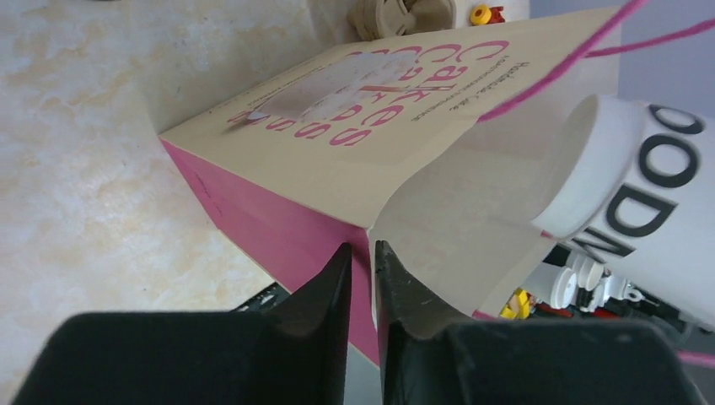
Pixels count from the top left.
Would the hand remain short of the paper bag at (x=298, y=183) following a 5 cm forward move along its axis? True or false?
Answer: false
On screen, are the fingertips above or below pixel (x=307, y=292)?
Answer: above
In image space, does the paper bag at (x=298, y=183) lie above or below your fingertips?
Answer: above
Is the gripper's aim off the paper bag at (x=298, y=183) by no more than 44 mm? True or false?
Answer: true
